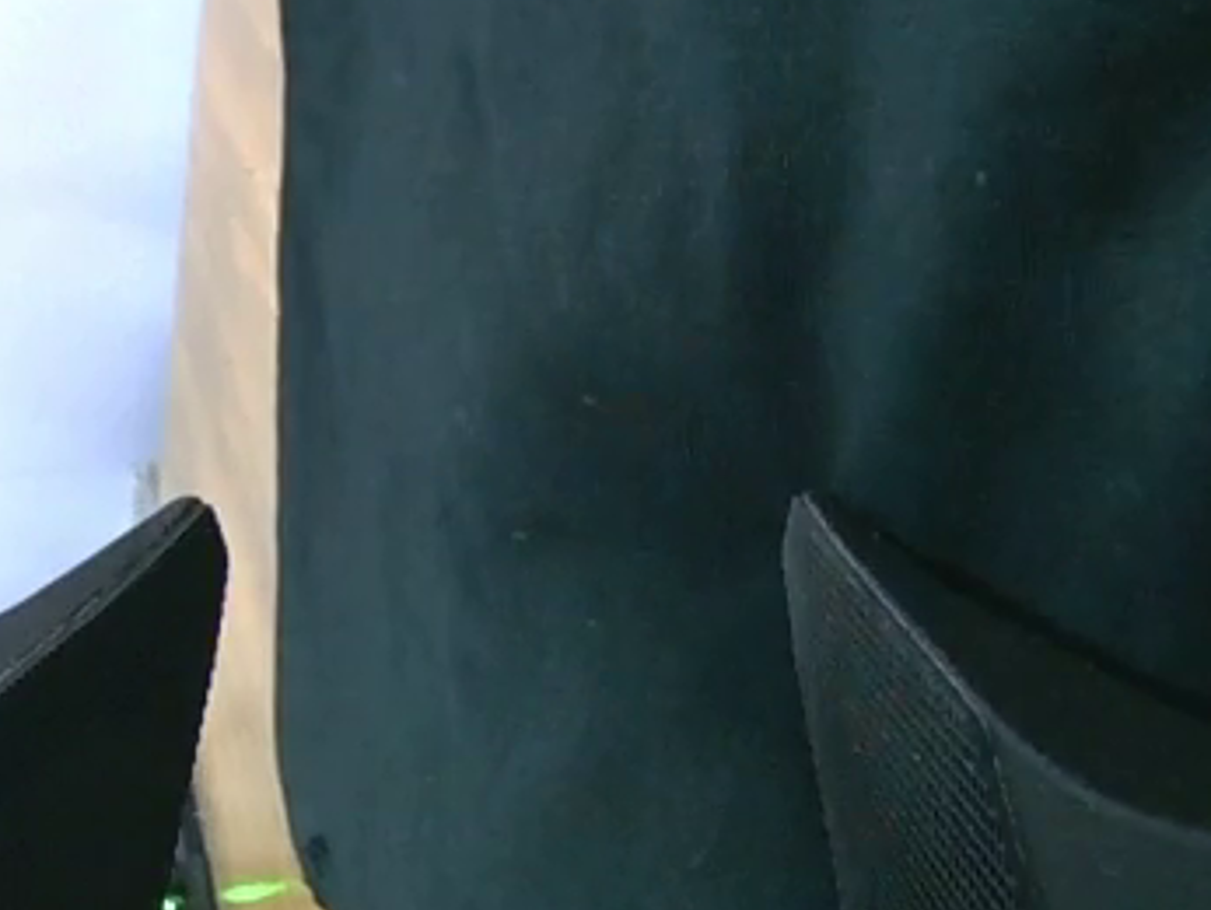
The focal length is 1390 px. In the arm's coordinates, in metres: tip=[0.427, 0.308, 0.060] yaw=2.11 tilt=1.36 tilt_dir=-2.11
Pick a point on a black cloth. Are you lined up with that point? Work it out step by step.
Black cloth: at (943, 29)
Where the gripper would land, going straight down: (690, 526)
Offset right in the image ≈ 0.053 m
Offset up in the image ≈ 0.040 m
Image right, in the arm's axes = (cos(yaw), sin(yaw)) = (cos(2.11), sin(2.11)) = (-0.513, 0.858)
Image up, in the arm's axes = (-sin(yaw), cos(yaw)) = (-0.858, -0.513)
Move = offset right × image right + offset up × image up = 0.053 × (-0.513, 0.858) + 0.040 × (-0.858, -0.513) = (-0.062, 0.025) m
Target = tip + move = (0.427, 0.308) + (-0.062, 0.025) = (0.365, 0.333) m
Length of the move = √((-0.062)² + 0.025²) = 0.067 m
Lined up (within 0.02 m)? 0.067 ≥ 0.02, so no
